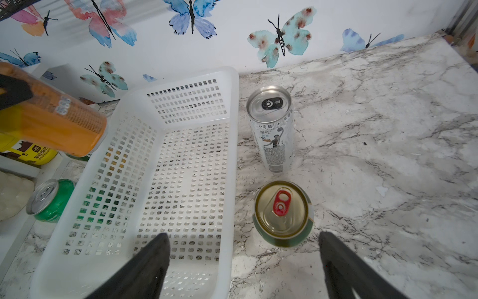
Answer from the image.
- What's the move from fingertips to the tall silver can @ (271, 129), per gripper axis?
- right by 1.4 inches; up by 0.8 inches; forward by 4.7 inches
- Distance between end-effector fingertips and the gold-topped green can @ (283, 213)?
- approximately 3.2 inches
